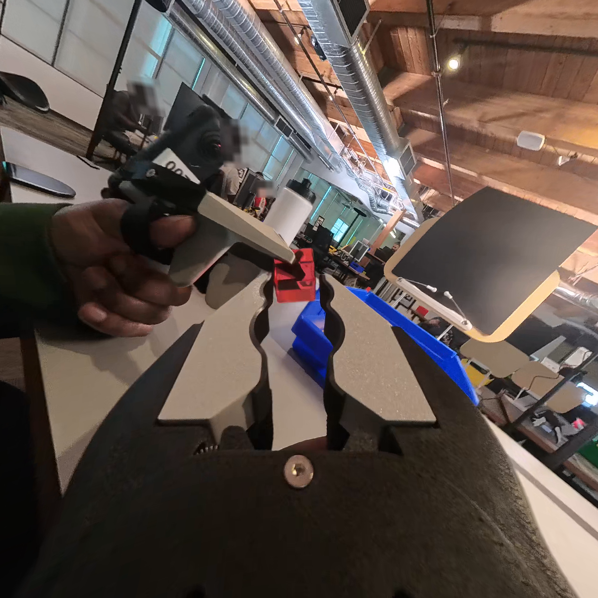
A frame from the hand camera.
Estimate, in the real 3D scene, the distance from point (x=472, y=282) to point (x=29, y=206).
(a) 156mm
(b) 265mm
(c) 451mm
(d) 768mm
(d) 768mm
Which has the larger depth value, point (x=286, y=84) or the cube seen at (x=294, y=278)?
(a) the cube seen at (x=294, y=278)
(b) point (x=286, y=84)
(b) point (x=286, y=84)
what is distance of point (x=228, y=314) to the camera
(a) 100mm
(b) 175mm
(a) 100mm
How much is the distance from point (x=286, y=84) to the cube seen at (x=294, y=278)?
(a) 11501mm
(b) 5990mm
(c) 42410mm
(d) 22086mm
(b) 5990mm
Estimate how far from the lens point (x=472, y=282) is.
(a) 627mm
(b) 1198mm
(a) 627mm
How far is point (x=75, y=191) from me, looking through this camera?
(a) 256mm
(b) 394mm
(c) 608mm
(b) 394mm
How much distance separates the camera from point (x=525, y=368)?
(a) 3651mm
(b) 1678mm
(b) 1678mm
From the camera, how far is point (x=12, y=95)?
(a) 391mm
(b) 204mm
(a) 391mm
